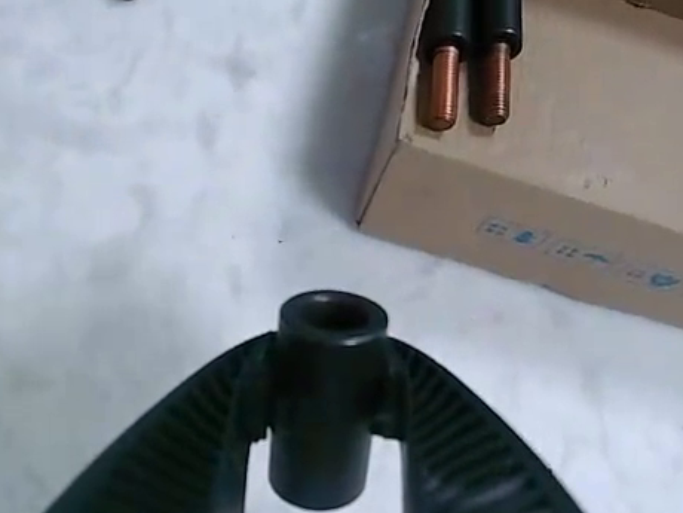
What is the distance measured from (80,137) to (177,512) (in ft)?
0.514

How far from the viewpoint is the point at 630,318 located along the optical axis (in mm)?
222

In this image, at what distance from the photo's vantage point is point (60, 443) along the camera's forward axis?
0.175 m

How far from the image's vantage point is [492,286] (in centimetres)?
21.7

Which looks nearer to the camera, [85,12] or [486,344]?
[486,344]

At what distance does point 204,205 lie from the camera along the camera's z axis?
0.210 metres

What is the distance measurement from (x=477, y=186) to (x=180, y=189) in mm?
93

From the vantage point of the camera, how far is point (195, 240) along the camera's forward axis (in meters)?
0.205

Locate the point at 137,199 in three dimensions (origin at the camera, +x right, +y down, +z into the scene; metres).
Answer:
(-0.062, -0.017, 0.207)

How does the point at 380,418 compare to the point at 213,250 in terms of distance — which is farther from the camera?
the point at 213,250

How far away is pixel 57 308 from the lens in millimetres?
190

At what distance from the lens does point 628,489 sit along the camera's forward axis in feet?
0.643

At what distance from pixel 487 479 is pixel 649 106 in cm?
21.3

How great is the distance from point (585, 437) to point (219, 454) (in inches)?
5.51

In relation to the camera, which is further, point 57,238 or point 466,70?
point 466,70

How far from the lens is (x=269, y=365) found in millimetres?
125

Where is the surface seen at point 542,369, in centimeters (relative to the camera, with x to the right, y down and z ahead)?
(6.3, 3.5, 20.8)

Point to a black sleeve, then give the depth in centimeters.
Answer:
(324,412), 12.2 centimeters
